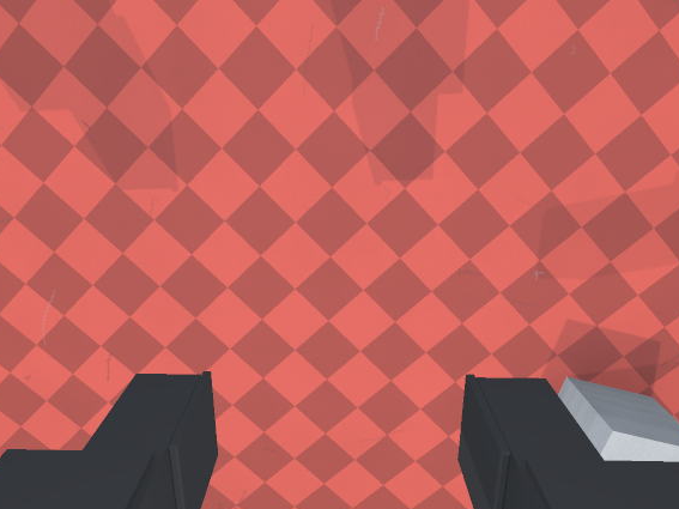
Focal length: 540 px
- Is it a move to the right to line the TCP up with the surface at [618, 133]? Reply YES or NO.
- YES.
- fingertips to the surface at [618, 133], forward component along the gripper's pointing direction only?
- 6.4 centimeters.
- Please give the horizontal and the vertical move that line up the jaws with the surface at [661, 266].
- Right 9.8 centimeters, up 1.3 centimeters.
